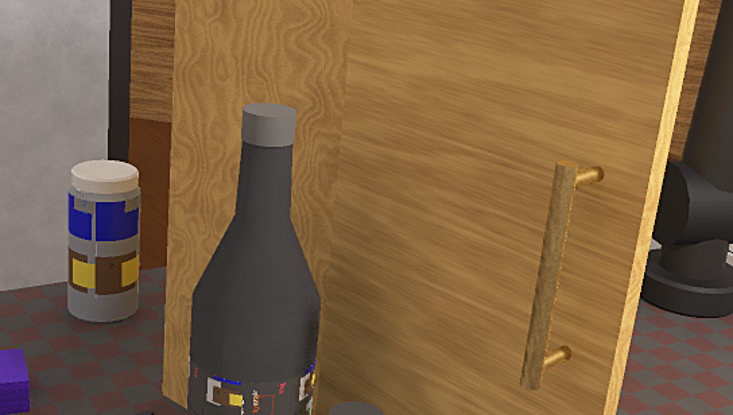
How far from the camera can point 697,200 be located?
3.492ft

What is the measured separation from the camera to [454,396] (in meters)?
0.623

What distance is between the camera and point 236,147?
737 millimetres

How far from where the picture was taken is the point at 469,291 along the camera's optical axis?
600mm

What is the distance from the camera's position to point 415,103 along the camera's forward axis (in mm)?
603

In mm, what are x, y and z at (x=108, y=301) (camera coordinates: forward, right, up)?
(949, -236, -86)

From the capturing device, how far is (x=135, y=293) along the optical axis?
0.971 m

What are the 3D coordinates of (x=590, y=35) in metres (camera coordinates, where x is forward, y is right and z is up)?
(0.512, 0.112, 0.086)

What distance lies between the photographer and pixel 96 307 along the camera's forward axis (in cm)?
94.9

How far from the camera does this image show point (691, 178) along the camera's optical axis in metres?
1.073

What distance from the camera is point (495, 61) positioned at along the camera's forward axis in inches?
21.93

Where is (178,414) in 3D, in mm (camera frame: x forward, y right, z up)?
(831, -150, -165)
